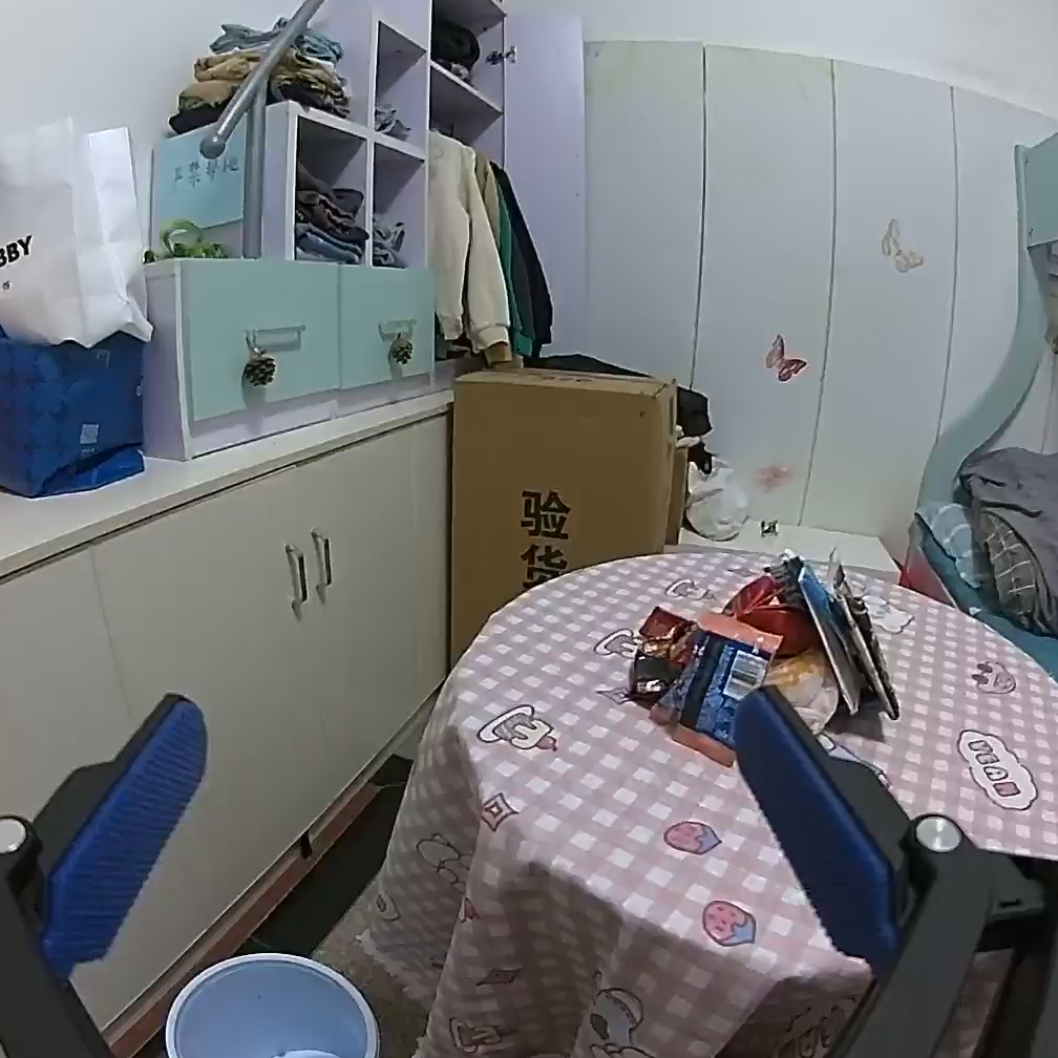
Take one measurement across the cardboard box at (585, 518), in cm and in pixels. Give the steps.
Real size: about 47.1 cm
Opposite edges: (452, 514), (668, 521)
Apparent size = sqrt((668 - 452)^2 + (521 - 514)^2) = 216 px
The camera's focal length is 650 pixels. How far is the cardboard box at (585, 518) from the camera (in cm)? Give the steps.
Distance = focal length * real size / apparent size = 650 * 47.1 / 216 = 141.7 cm
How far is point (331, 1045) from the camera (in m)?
0.658
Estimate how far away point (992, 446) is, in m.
1.442
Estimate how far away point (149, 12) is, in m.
0.903
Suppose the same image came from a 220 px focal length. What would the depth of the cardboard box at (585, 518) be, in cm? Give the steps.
Distance = focal length * real size / apparent size = 220 * 47.1 / 216 = 48.0 cm
